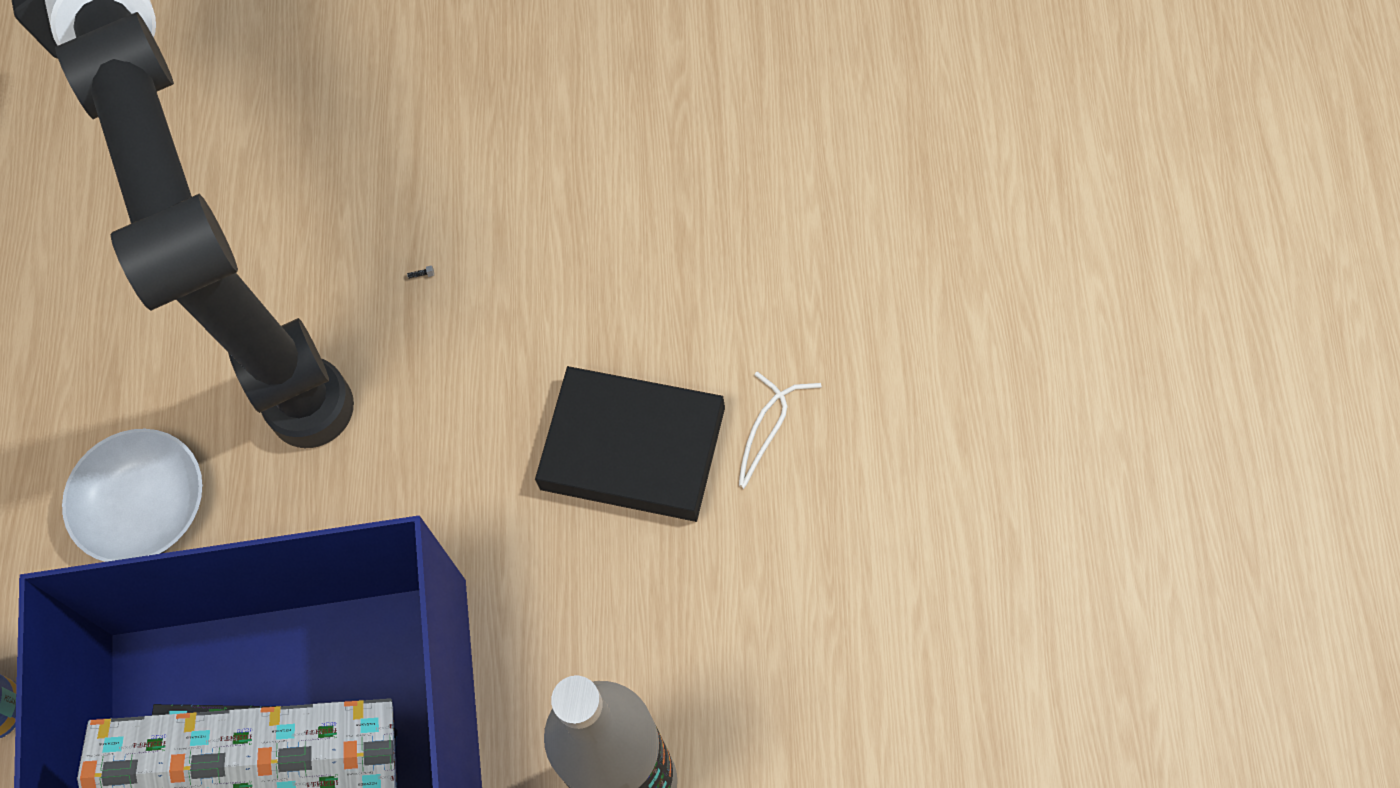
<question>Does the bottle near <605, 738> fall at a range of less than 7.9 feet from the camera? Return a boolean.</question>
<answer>true</answer>
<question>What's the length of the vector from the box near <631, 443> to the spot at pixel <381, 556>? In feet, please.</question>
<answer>0.8</answer>
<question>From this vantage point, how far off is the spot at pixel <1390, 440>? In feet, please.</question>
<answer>4.6</answer>
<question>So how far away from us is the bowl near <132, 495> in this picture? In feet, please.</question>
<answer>4.8</answer>
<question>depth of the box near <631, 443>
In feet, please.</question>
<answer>4.7</answer>
